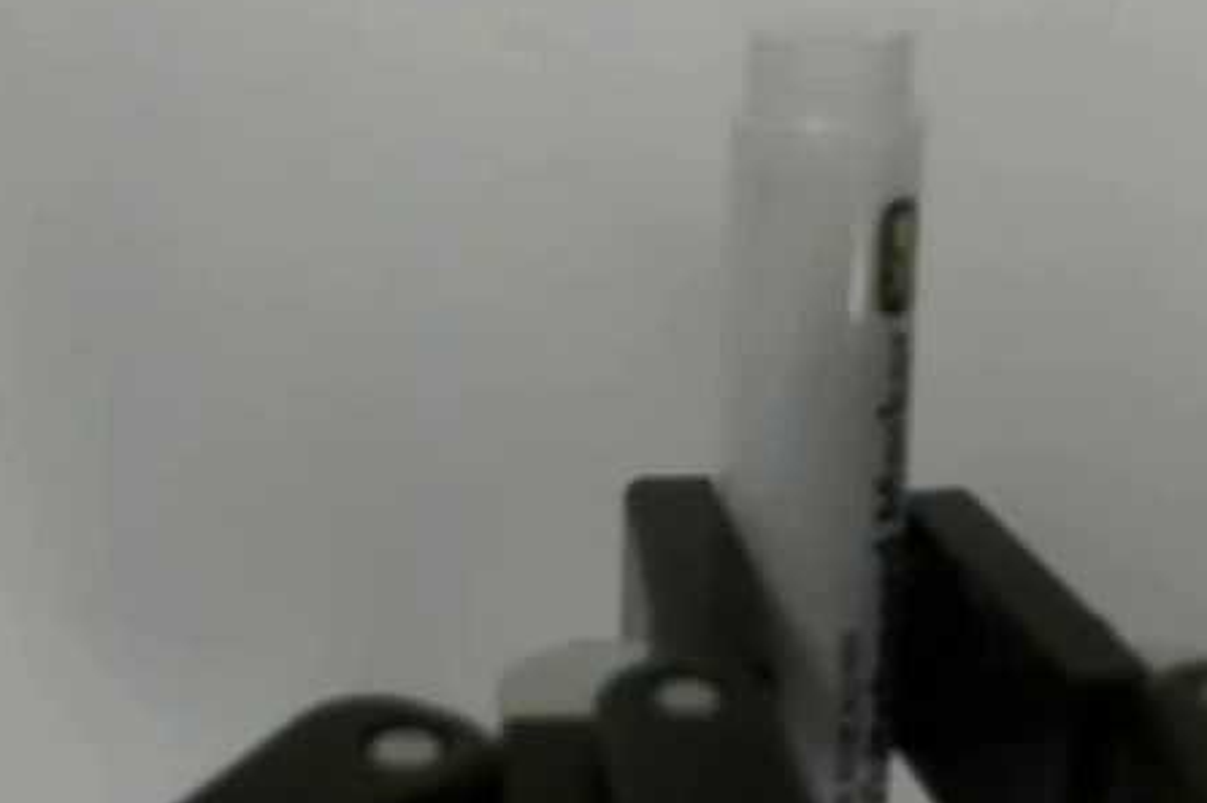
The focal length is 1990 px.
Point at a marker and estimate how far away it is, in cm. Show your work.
Position in the image: (815, 168)
Edge pixels: (721, 436), (905, 445)
Size in pixels = sqrt((905 - 721)**2 + (445 - 436)**2) = 184 px
Actual size ~ 1.5 cm
Depth = focal length * actual size / size in pixels = 1990 * 1.5 / 184 = 16.2 cm
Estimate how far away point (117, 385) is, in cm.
29.2
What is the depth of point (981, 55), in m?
0.266
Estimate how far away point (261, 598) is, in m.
0.296
